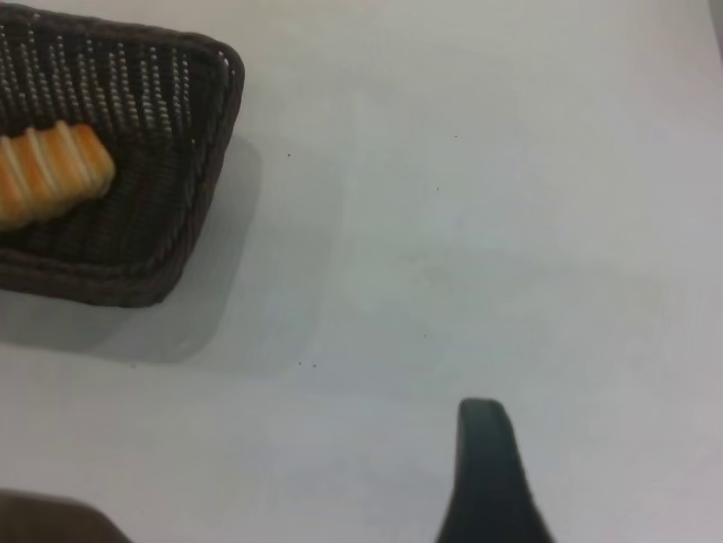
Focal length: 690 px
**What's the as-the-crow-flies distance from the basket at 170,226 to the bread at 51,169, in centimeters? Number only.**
13

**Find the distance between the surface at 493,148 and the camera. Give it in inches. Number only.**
22

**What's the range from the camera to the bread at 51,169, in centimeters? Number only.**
46

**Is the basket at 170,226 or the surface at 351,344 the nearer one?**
basket at 170,226

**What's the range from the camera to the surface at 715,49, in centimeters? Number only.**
64

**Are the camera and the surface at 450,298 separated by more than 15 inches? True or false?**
True

